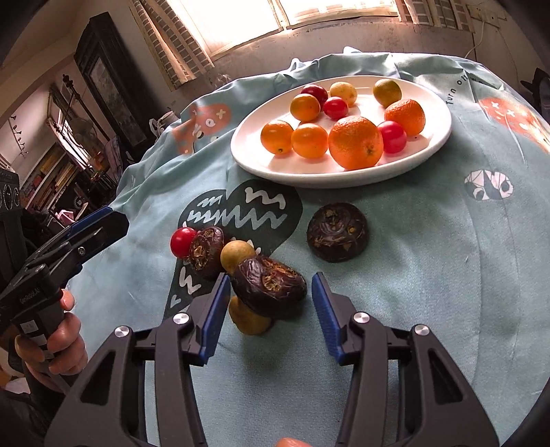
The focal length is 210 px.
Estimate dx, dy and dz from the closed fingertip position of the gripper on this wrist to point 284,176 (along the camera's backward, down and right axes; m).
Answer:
(-0.021, -0.071, 0.008)

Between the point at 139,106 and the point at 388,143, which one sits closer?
the point at 388,143

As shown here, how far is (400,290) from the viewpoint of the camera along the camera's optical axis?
0.100 meters

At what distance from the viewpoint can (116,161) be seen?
1.461 metres

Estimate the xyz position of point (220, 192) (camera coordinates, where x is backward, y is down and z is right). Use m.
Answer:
(-0.234, -0.036, -0.059)

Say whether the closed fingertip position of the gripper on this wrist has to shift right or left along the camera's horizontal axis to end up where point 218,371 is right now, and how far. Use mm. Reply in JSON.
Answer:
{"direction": "left", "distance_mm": 38}

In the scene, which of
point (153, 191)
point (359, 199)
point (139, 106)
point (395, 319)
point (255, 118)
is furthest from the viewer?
point (139, 106)

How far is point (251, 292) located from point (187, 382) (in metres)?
0.064

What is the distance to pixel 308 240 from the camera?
5.50 inches

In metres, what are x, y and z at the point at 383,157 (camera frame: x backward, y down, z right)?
(-0.158, -0.058, 0.096)

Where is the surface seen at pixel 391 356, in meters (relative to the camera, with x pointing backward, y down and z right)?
(-0.062, 0.052, 0.047)

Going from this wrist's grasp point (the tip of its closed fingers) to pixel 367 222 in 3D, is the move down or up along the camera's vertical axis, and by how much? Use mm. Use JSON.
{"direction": "up", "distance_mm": 37}

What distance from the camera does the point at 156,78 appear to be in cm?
107.9

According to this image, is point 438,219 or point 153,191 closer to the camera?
point 438,219

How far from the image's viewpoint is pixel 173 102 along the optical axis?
1248 millimetres

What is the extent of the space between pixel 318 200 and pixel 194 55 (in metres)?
1.198

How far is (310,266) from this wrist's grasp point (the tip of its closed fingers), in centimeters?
2.7

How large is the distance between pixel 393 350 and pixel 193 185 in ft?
0.925

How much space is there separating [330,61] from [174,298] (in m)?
0.431

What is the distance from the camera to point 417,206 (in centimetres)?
12.3

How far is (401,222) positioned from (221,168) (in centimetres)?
23.3

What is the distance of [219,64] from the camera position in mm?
930

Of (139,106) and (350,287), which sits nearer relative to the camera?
(350,287)

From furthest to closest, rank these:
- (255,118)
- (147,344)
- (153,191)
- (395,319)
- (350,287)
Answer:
(153,191), (255,118), (350,287), (395,319), (147,344)

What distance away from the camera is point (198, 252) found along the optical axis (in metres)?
0.165

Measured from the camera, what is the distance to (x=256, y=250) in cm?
16.2

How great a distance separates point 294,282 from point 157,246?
7.31 inches
